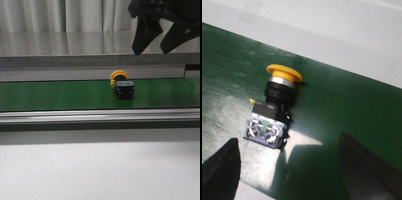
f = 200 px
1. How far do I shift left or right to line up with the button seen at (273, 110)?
0.016 m to the left
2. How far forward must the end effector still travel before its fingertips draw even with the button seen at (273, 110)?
0.079 m
